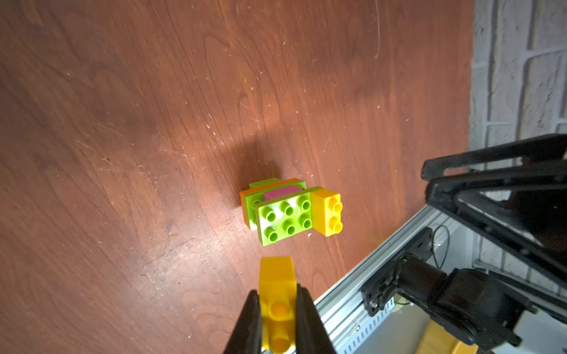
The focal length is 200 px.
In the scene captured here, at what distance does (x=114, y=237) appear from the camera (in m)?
0.172

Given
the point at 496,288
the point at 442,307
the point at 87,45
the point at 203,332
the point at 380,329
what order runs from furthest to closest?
the point at 380,329
the point at 442,307
the point at 496,288
the point at 203,332
the point at 87,45

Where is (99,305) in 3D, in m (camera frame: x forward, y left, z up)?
(0.178, 0.161, -0.103)

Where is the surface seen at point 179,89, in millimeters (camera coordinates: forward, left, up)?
(171, 85, 75)

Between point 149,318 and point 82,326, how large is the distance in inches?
2.01

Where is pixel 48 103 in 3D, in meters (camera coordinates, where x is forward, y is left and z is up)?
(0.138, 0.161, 0.052)

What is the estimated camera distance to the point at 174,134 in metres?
0.176

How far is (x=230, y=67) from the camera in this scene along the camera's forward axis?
0.609ft

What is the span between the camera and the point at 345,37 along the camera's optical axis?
0.773ft

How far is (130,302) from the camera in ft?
0.619

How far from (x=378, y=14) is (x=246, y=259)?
1.083 feet

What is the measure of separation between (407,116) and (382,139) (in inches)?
2.57

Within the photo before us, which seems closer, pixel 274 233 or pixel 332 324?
pixel 274 233

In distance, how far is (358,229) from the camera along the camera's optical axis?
31.7 cm

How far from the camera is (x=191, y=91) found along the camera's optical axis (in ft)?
0.576

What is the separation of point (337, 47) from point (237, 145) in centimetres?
16.3

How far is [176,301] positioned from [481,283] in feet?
1.300

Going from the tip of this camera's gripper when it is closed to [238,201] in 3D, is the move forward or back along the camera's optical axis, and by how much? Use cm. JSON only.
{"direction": "forward", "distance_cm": 12.1}

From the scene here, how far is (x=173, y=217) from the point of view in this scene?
190mm

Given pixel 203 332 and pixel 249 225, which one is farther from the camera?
pixel 203 332

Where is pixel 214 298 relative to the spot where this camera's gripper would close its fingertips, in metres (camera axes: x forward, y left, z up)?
(0.132, 0.073, -0.074)

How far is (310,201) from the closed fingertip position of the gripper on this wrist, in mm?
92

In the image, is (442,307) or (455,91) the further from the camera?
(455,91)

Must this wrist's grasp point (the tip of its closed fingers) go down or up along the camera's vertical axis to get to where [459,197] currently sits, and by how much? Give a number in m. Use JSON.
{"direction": "up", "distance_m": 0.042}

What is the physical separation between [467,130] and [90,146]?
0.622m

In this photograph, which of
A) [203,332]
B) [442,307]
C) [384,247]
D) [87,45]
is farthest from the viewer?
[384,247]

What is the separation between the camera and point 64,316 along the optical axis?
0.168m
